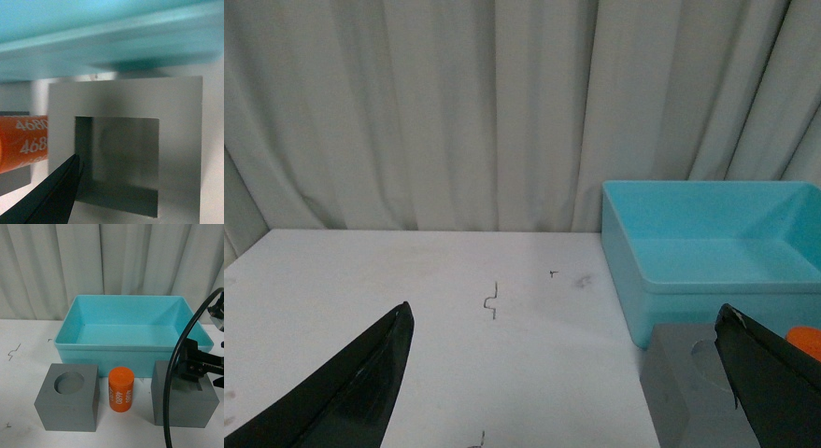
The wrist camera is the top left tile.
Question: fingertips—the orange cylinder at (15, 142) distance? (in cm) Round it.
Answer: 11 centimeters

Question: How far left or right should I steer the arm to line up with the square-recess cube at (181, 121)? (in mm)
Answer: 17 millimeters to the right

